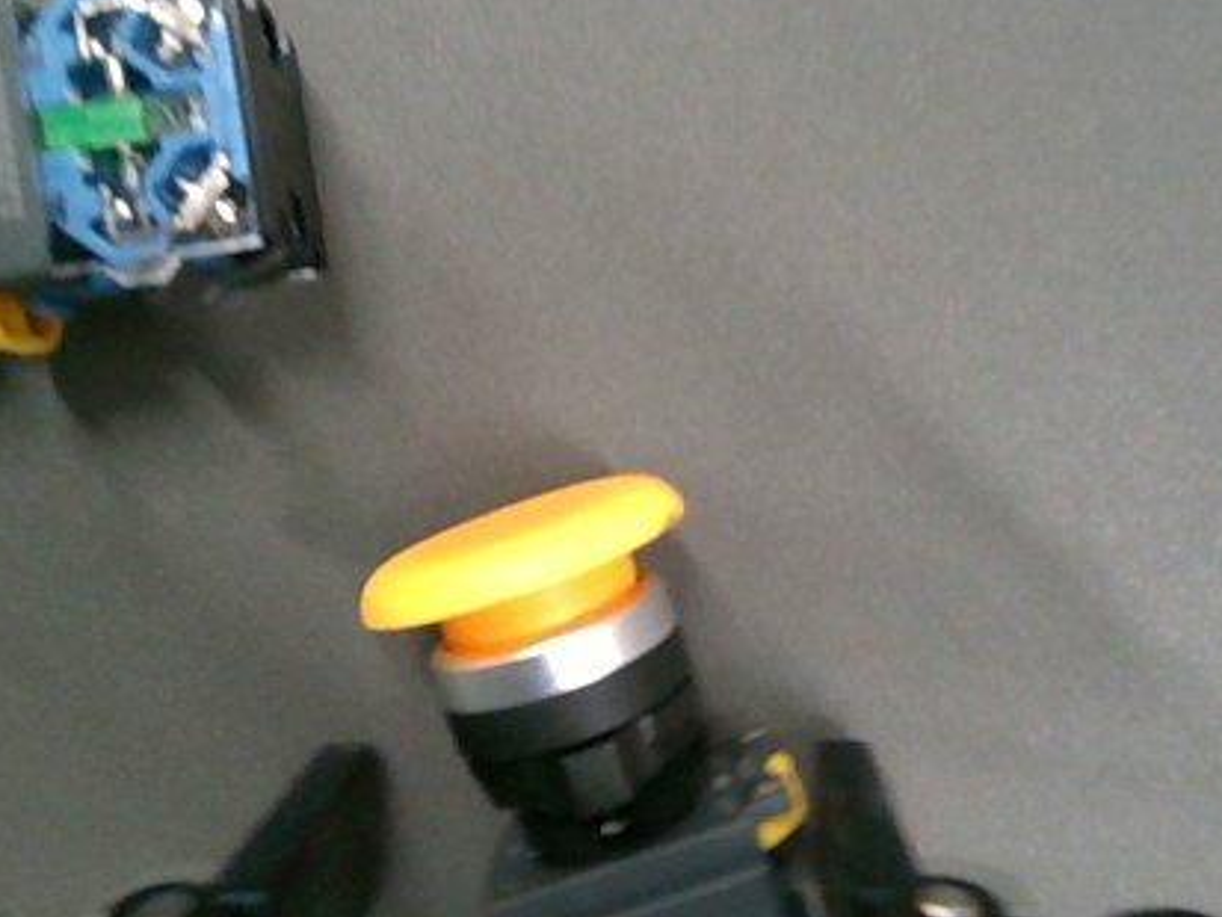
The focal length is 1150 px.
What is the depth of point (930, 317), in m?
0.156
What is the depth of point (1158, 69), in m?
0.156
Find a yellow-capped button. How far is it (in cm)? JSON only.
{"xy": [534, 569], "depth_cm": 12.5}
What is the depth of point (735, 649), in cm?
15.6
